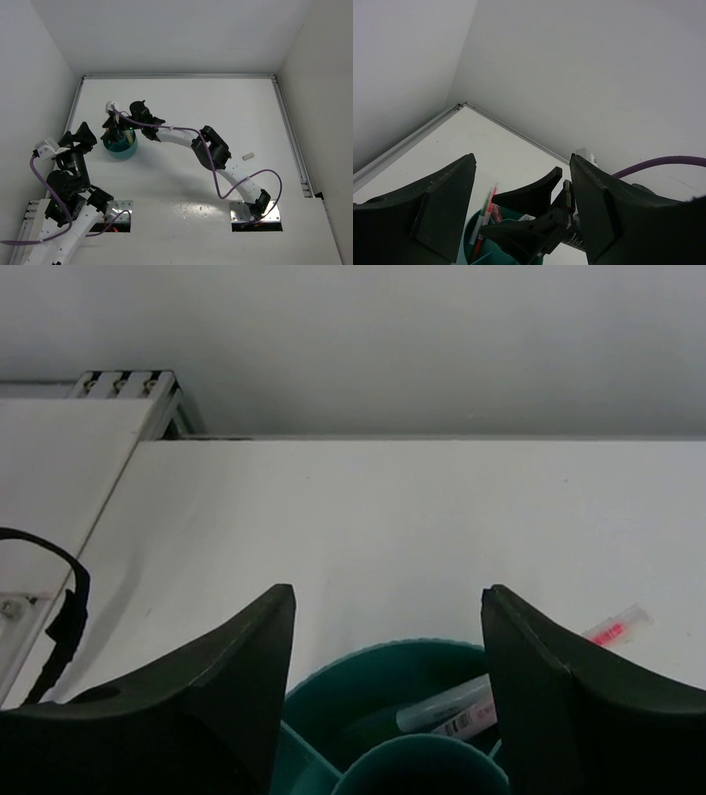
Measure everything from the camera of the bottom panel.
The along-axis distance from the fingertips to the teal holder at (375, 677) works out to 1.3 centimetres.
